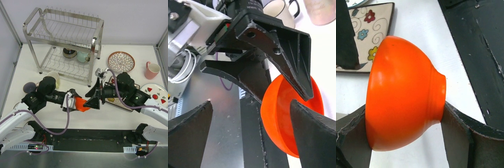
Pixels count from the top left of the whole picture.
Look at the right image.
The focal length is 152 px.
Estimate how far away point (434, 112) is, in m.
0.123
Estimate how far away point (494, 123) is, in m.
0.282
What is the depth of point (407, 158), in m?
0.313
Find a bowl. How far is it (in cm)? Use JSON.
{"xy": [403, 91], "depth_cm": 10.6}
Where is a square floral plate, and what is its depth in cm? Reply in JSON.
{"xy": [371, 31], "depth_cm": 43.0}
